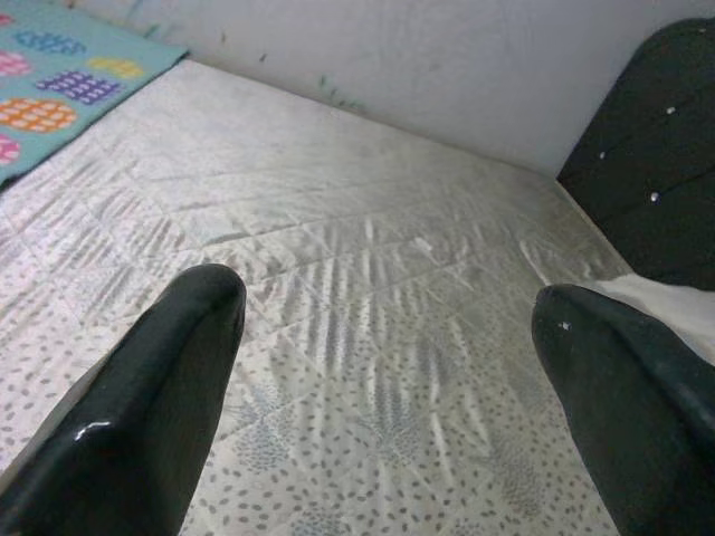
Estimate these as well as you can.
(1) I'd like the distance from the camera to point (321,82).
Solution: approximately 135.8 cm
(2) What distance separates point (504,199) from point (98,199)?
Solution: approximately 95.0 cm
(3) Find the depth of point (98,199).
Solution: approximately 68.1 cm
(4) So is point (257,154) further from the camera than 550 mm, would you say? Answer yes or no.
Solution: yes
